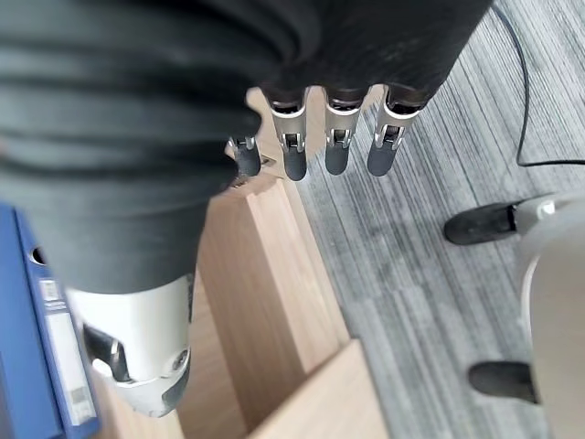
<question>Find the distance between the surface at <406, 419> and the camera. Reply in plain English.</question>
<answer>I'd say 60.7 cm.</answer>
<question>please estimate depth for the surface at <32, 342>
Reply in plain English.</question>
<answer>Roughly 28.5 cm.</answer>
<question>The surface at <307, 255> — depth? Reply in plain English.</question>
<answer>I'd say 64.2 cm.</answer>
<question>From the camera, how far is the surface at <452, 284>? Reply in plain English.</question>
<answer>Looks like 55.7 cm.</answer>
